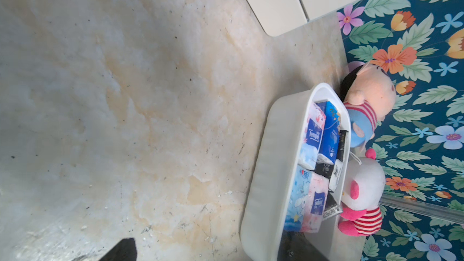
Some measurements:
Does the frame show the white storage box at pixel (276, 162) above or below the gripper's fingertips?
above
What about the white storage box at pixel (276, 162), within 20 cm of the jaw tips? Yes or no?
yes
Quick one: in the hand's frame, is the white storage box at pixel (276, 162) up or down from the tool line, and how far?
2.5 cm down
